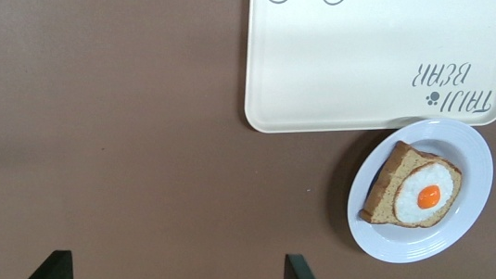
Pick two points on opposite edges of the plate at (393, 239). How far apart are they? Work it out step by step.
True span ~ 21.9 cm
Edge pixels: (362, 249), (478, 133)
Span in the image = sqrt((478 - 362)**2 + (249 - 133)**2) = 164 px
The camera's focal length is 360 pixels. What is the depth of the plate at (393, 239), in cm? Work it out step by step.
Distance from the camera = focal length * true span / span in the image = 360 * 21.9 / 164 = 48.1 cm
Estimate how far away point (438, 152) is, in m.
0.488
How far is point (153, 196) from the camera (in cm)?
46.5
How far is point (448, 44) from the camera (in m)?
0.465
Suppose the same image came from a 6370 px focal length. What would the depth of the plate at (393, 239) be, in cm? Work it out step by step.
Distance from the camera = focal length * true span / span in the image = 6370 * 21.9 / 164 = 850.6 cm
